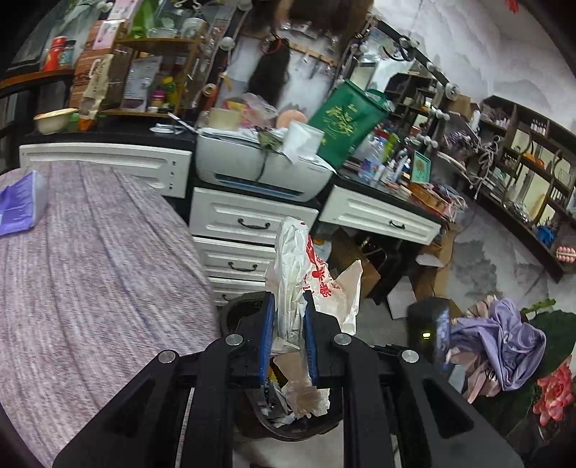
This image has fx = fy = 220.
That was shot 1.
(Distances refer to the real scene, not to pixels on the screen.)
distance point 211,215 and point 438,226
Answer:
Going straight from point 211,215 to point 438,226 covers 116.0 centimeters.
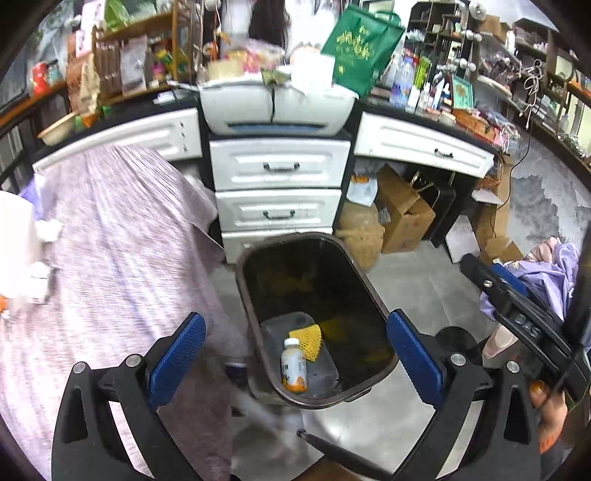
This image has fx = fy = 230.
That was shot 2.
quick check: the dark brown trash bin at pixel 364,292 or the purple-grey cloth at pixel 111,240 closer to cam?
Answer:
Checking the dark brown trash bin at pixel 364,292 against the purple-grey cloth at pixel 111,240, the one with less depth is the purple-grey cloth.
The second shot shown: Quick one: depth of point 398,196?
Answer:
The distance between the lens and point 398,196 is 100.9 centimeters.
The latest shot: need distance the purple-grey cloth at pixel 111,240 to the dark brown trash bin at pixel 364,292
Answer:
Measured point to point, the purple-grey cloth at pixel 111,240 and the dark brown trash bin at pixel 364,292 are 38.2 centimeters apart.
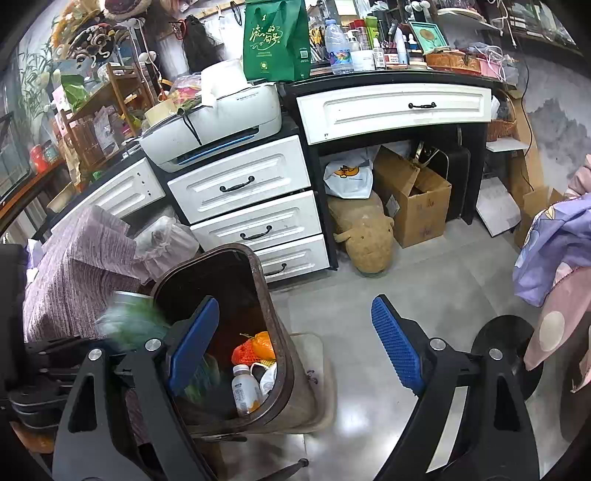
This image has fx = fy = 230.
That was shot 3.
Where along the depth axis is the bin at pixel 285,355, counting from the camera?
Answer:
The bin at pixel 285,355 lies at roughly 21.9 centimeters from the camera.
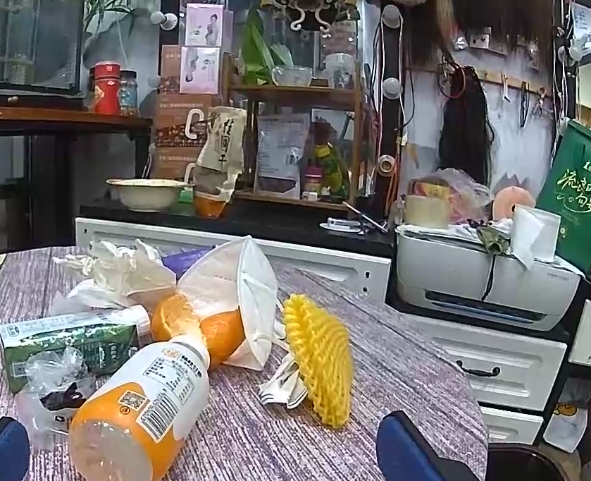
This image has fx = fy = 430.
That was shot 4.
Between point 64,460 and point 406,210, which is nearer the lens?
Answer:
Comparing point 406,210 with point 64,460, the nearer to the camera is point 64,460.
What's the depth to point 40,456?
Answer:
In this image, the depth of point 40,456 is roughly 21.6 centimeters.
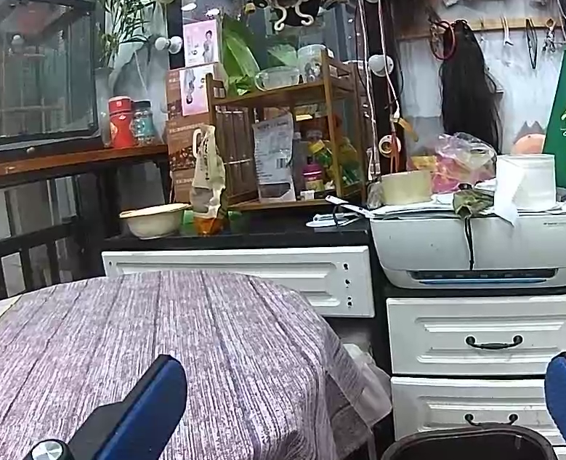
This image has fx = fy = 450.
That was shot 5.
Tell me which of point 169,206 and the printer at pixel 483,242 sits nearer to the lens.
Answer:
In this photo, of point 169,206 and the printer at pixel 483,242, the one closer to the camera is the printer at pixel 483,242.
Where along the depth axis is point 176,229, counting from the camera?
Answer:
The camera's distance to point 176,229 comes out to 117.2 centimeters.
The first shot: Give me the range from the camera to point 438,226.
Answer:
The camera's distance to point 438,226 comes out to 104.7 centimeters.
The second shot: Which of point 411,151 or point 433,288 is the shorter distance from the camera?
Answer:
Of point 411,151 and point 433,288, nearest the camera position is point 411,151.
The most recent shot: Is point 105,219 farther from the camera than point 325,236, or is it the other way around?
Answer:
Between point 105,219 and point 325,236, the object deeper in the scene is point 105,219.
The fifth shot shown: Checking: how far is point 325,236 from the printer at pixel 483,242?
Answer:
The estimated distance from the printer at pixel 483,242 to point 325,236 is 32.6 centimeters.
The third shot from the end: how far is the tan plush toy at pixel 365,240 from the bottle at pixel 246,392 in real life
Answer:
From the bottle at pixel 246,392 to the tan plush toy at pixel 365,240 it is 63.9 centimeters.
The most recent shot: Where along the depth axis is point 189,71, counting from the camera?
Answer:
The camera is separated from point 189,71 by 132.0 centimeters.
